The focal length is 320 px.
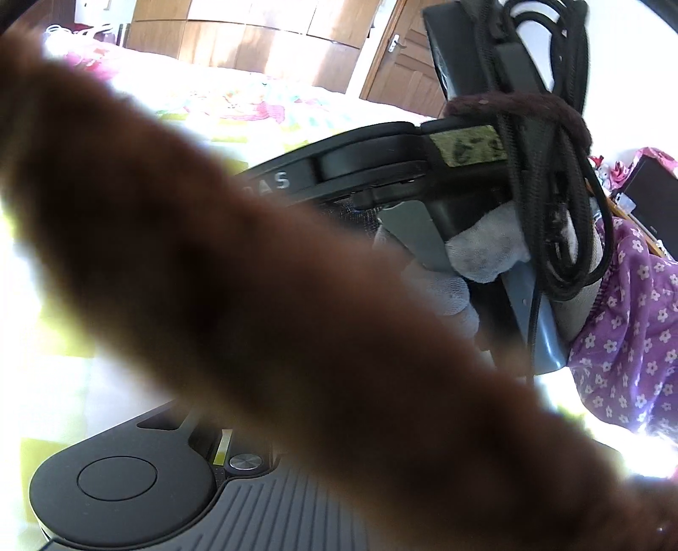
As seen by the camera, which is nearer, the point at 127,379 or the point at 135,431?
the point at 135,431

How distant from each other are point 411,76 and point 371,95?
0.44 m

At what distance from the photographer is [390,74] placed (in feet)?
7.79

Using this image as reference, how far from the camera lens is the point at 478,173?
3.98 inches

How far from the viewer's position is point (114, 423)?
5.08 inches

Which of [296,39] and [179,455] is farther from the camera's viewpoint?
[296,39]

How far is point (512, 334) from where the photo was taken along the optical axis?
0.481ft

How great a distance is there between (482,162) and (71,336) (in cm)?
24.2

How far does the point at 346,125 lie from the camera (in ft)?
2.06

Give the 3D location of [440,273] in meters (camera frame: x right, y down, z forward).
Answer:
(0.046, -0.009, 0.138)

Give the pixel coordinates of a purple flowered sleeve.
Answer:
(627, 322)

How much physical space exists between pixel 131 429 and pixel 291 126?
0.58 metres

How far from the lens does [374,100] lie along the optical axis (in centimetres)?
255.7

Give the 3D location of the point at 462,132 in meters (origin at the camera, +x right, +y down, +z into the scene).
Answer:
(0.042, -0.055, 0.093)

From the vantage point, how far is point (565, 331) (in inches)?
5.55

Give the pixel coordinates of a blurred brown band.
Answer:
(254, 276)

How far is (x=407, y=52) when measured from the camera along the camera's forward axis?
7.273 feet

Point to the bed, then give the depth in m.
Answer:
(254, 106), 0.596 m

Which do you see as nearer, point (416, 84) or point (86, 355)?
point (86, 355)

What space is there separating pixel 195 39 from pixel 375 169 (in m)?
2.37
